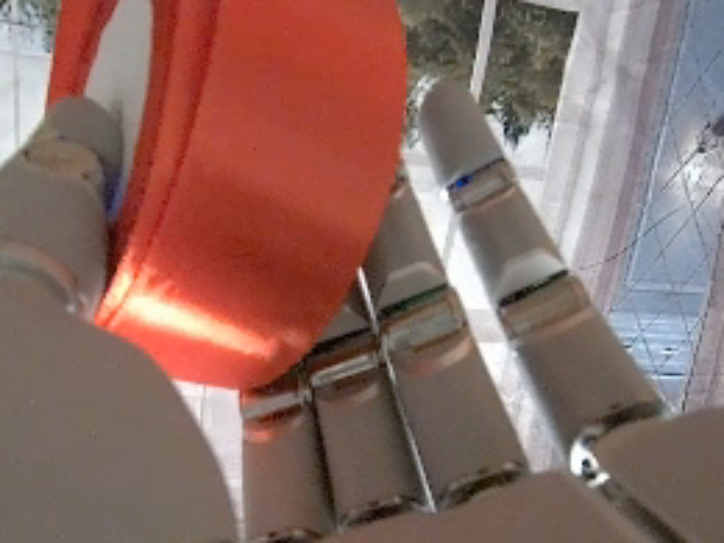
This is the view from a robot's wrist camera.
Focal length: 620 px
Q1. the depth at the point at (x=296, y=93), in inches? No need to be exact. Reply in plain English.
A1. The camera sees the point at (x=296, y=93) at a depth of 4 in.

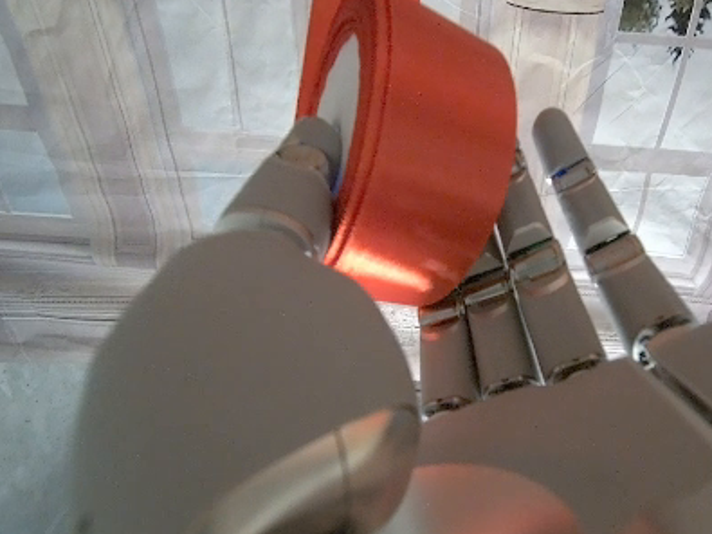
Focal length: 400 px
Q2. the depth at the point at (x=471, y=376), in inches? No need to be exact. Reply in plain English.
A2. The camera sees the point at (x=471, y=376) at a depth of 4 in.

